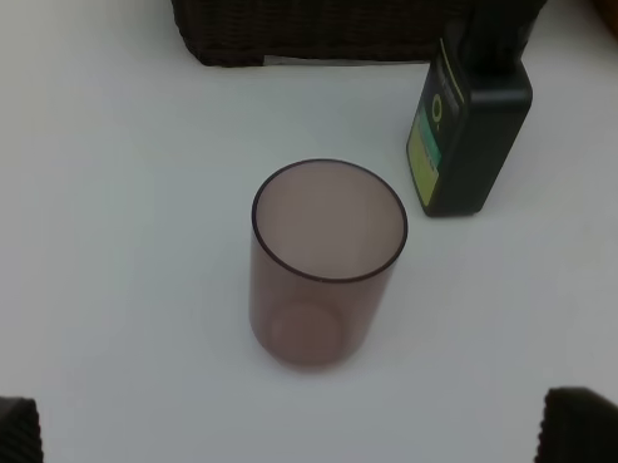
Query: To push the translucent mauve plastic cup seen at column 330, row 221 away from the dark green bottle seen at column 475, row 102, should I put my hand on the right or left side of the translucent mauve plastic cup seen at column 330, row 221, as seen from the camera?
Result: right
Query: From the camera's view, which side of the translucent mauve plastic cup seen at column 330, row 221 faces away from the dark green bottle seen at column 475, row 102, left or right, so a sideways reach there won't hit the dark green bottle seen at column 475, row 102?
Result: left
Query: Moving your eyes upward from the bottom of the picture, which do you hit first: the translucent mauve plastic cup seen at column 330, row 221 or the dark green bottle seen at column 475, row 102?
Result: the translucent mauve plastic cup
